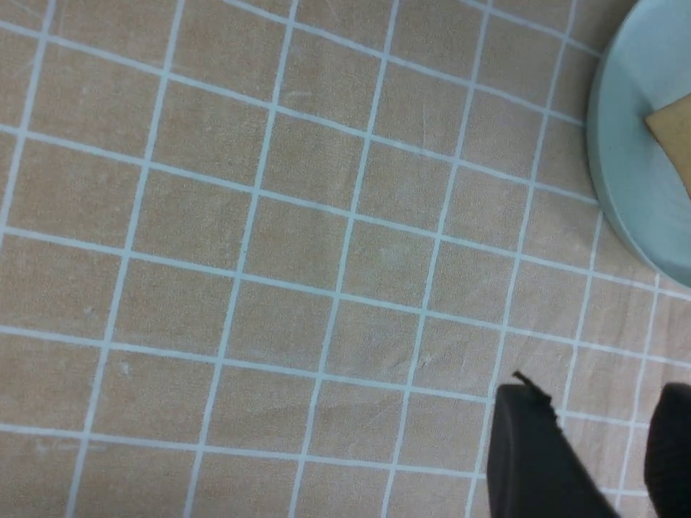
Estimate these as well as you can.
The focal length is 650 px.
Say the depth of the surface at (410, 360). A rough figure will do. about 33 cm
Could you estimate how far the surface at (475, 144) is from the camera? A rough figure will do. about 34 cm
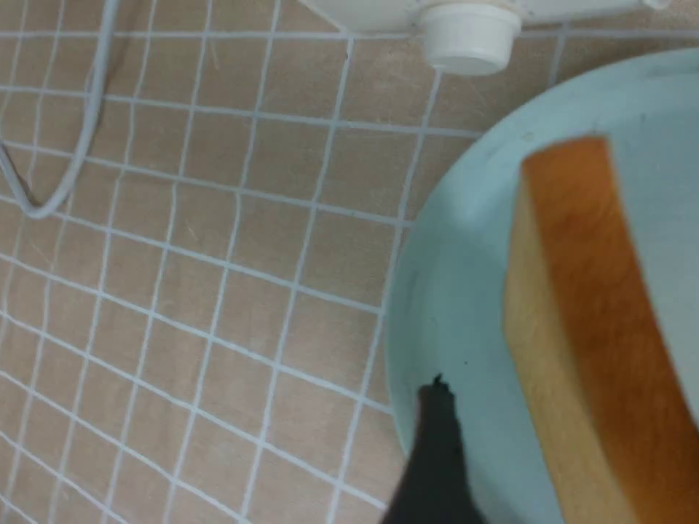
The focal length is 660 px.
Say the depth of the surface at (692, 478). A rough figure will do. about 11 cm
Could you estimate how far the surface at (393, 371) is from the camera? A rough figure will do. about 26 cm
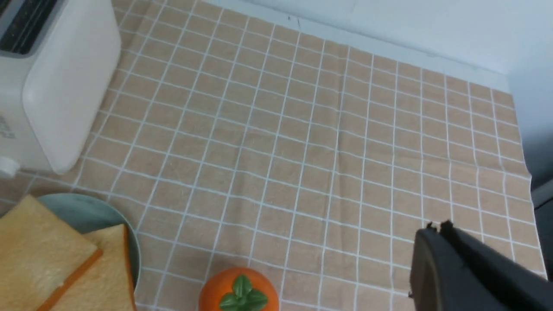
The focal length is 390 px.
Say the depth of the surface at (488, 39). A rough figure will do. about 74 cm
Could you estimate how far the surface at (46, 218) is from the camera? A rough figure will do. about 44 cm
